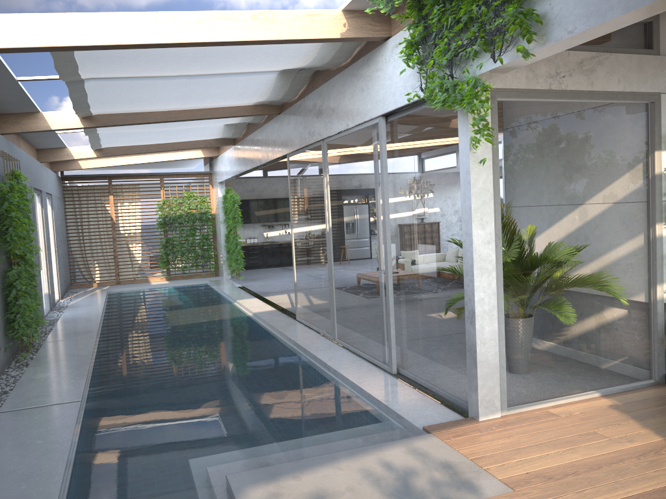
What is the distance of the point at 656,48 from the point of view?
513cm

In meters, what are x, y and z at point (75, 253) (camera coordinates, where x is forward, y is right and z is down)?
(16.01, -7.14, 0.12)

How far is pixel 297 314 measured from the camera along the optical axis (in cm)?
951

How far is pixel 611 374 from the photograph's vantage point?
517cm

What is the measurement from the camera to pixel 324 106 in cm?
754

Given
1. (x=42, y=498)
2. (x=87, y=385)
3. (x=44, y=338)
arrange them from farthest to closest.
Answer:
(x=44, y=338)
(x=87, y=385)
(x=42, y=498)

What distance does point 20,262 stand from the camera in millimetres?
7589

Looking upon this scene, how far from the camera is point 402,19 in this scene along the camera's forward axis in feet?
16.4

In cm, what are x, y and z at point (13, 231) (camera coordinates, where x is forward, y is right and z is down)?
(717, -397, -22)

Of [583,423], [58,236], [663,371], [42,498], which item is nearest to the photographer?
[42,498]

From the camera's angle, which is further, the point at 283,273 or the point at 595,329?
the point at 283,273

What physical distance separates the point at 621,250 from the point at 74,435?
16.6 feet

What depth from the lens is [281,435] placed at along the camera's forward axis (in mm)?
4789

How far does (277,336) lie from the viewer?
8.63 m

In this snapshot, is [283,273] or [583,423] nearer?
[583,423]

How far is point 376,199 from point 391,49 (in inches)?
60.3

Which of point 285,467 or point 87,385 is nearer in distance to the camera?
point 285,467

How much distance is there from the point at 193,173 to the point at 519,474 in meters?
14.8

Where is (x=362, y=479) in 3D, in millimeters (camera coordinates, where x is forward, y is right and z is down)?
(3754, 193, 1500)

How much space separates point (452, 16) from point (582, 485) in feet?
10.6

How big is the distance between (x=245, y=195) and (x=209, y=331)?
411 inches

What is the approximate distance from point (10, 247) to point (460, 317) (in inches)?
217

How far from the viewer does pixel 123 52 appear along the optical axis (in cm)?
555
